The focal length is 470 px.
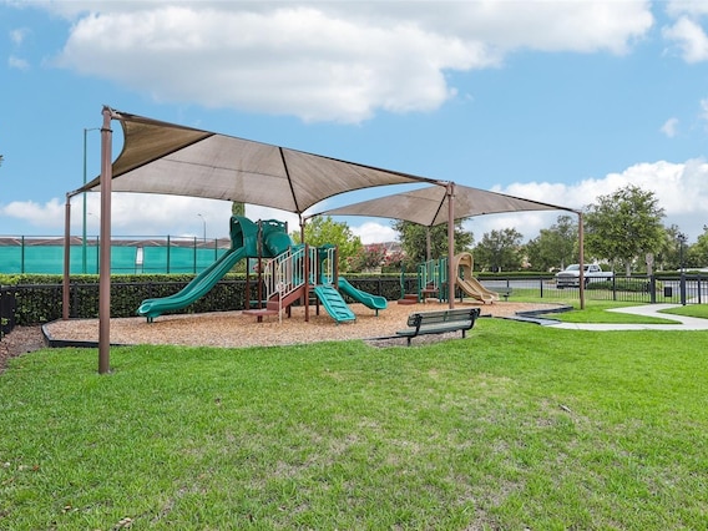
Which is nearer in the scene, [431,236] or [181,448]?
[181,448]

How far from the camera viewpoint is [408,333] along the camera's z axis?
7577mm

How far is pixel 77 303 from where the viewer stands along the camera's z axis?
40.1ft

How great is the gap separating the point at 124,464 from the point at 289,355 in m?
3.48

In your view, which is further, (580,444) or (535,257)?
(535,257)

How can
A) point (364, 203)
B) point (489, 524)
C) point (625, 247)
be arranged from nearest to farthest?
point (489, 524), point (364, 203), point (625, 247)

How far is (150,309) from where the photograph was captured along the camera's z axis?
35.3 feet

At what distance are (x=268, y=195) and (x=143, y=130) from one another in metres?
6.27

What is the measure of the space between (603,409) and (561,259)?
53561 mm

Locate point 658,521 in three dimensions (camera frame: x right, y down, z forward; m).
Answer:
(1.76, 1.48, 2.65)

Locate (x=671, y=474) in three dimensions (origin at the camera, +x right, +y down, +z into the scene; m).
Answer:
(2.21, 1.45, 3.19)

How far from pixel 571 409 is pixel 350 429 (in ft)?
7.10

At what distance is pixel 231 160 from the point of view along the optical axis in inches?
422

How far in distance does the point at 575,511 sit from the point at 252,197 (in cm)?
1261

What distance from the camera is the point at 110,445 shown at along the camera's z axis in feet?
11.8

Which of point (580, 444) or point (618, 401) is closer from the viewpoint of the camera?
point (580, 444)

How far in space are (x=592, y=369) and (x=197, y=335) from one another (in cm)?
671

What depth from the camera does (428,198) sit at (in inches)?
653

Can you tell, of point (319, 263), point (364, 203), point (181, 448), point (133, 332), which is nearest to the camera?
point (181, 448)

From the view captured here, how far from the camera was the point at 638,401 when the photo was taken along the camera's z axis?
4598mm

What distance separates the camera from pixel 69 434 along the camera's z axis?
385 centimetres

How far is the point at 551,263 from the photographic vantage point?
183 ft

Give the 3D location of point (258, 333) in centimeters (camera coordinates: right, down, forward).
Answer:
(-186, 132, 921)
